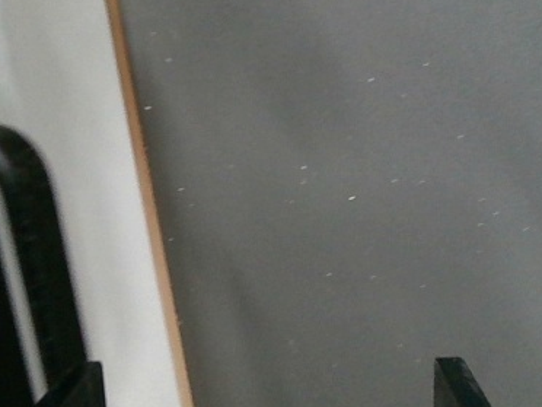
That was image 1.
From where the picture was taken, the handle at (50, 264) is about 17.7 cm away.
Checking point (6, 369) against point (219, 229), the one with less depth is point (6, 369).
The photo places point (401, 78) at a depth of 26.5 cm.
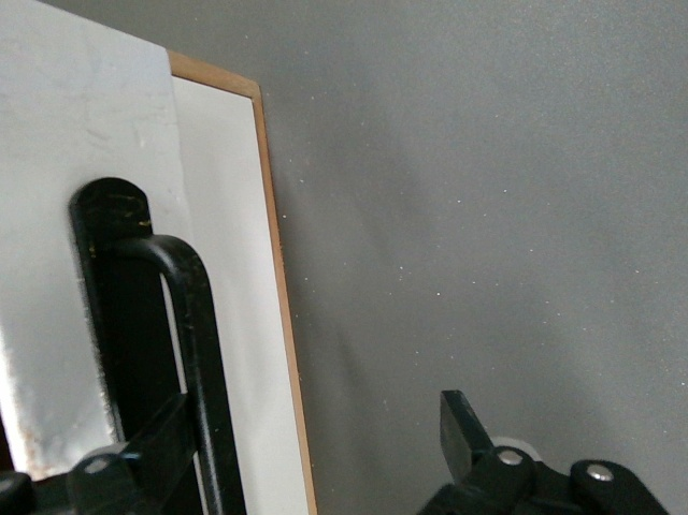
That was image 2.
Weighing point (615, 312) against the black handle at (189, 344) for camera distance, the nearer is the black handle at (189, 344).
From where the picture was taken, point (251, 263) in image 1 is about 31.5 cm away.
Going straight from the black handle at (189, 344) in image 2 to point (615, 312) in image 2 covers 22.5 cm.
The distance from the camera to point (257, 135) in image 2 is 28.3 cm.
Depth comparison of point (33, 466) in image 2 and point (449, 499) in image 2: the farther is point (33, 466) in image 2.
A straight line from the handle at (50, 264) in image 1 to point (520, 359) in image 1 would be 22.9 cm long.
